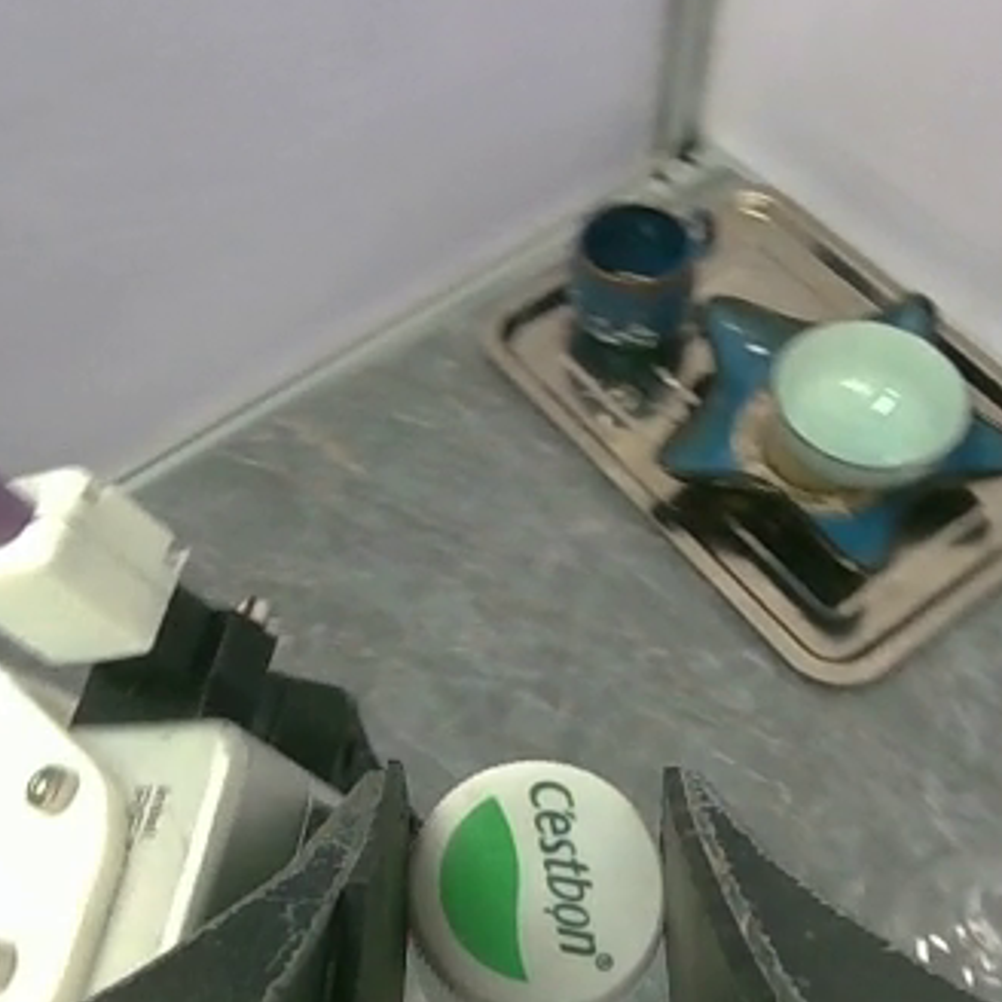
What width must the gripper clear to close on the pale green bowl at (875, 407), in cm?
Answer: 11.0 centimeters.
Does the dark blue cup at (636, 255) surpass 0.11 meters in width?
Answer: No.
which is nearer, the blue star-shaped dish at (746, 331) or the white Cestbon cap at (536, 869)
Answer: The white Cestbon cap.
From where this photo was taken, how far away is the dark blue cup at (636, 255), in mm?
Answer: 770 millimeters.
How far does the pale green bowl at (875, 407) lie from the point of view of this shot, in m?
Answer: 0.697 meters.
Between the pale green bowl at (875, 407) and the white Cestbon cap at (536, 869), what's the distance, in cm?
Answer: 60.6 centimeters.
